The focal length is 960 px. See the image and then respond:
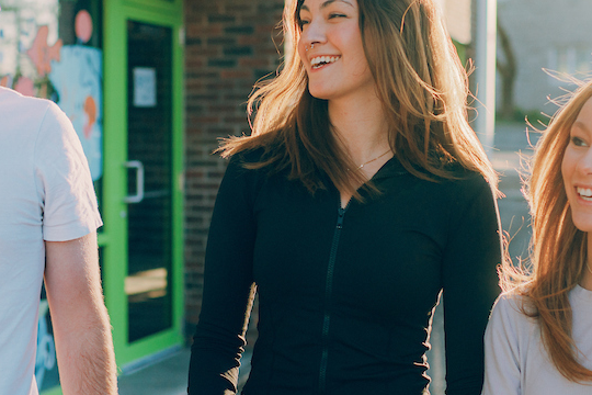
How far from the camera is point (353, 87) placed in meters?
2.21

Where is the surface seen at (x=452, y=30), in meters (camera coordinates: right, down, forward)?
(2.06, -2.21, 12.80)

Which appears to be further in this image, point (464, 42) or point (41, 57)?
point (464, 42)

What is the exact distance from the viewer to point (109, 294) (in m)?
6.70

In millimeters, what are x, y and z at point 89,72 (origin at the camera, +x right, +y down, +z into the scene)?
(-1392, -838, 6436)

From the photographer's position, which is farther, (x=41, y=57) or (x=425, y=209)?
(x=41, y=57)

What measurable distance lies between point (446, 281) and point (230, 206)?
20.0 inches

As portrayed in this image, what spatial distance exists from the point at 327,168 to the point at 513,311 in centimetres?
51

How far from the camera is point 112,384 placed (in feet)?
6.63

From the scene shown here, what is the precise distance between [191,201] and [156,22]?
56.9 inches

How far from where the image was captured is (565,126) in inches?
82.7

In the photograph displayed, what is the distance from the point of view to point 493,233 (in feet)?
7.02

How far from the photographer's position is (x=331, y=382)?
2023mm

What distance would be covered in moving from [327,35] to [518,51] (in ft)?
126

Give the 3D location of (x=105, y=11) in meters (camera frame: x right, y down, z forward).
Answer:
(-1.30, -1.27, 6.55)

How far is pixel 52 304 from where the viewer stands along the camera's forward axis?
201 cm

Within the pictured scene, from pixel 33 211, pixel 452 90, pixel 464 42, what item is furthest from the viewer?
pixel 464 42

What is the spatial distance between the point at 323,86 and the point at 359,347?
0.59 meters

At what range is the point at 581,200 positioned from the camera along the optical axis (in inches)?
76.7

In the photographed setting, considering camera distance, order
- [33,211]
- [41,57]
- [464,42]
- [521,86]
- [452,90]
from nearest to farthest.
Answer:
[33,211], [452,90], [41,57], [464,42], [521,86]

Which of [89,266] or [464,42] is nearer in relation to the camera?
[89,266]

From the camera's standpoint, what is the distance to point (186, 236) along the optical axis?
772cm

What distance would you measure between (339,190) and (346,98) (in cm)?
24
